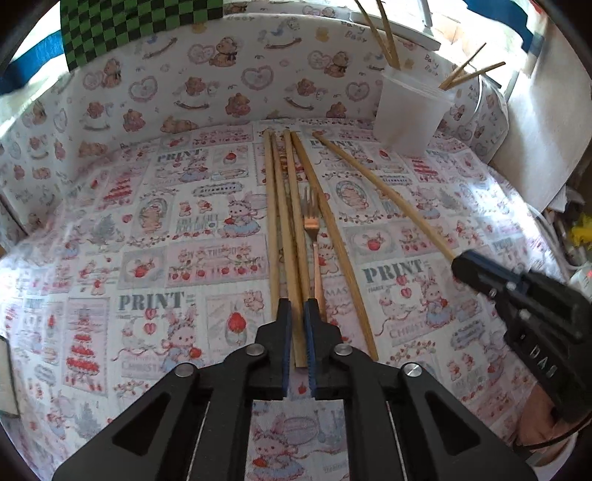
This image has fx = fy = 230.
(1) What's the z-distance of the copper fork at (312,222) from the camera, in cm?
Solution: Approx. 17.0 cm
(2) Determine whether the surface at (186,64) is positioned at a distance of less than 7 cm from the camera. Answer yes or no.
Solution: No
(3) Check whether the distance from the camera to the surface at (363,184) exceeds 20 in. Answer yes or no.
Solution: No
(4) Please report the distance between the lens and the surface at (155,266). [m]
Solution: Approx. 0.141 m
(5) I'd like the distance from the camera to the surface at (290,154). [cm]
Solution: Approx. 21.2 cm
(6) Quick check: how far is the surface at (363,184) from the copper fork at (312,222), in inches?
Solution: Approx. 3.0 in
